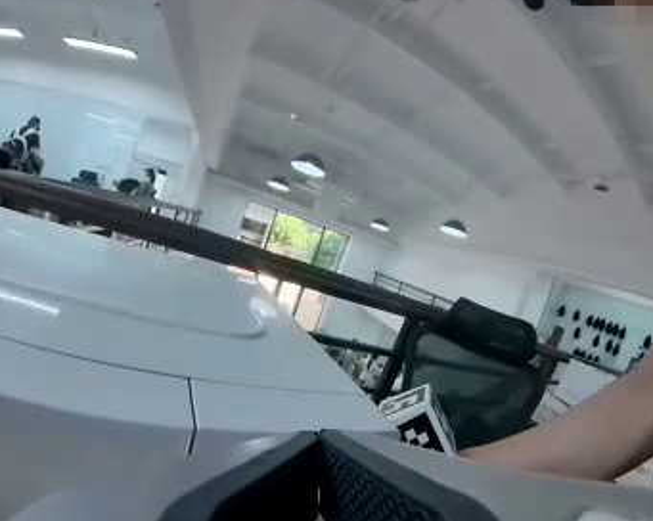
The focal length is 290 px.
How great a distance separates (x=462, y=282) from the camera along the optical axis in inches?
215.65

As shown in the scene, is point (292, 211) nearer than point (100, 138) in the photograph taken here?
No

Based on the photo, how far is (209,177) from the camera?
575.6 cm

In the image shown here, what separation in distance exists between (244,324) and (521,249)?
19.689 ft

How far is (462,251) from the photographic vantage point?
5601 millimetres

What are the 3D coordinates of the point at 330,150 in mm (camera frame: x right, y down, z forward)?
(81, -2243, 5708)

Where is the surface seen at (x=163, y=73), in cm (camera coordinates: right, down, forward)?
(-254.1, -300.6, 381.8)

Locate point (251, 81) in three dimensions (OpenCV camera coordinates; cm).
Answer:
(-118.6, -291.6, 423.2)

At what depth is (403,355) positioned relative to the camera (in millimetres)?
1117

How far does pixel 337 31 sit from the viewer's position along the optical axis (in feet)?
9.809

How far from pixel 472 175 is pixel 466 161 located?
0.415 m

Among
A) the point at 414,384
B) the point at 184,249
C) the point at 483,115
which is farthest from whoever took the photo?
the point at 483,115

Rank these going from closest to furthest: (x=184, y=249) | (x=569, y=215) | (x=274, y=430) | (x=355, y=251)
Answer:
(x=274, y=430) < (x=184, y=249) < (x=569, y=215) < (x=355, y=251)

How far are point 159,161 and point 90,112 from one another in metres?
1.552

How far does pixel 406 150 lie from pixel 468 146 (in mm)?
1094

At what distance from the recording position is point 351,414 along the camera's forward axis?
0.435ft

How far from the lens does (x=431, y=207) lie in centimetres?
585.0

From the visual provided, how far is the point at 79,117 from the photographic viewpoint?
381.1 centimetres

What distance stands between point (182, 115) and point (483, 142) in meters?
5.114

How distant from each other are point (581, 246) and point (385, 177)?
391.0 cm

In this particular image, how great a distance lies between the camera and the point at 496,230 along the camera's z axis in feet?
17.054

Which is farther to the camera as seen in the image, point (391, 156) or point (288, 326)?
point (391, 156)

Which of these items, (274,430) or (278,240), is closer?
(274,430)
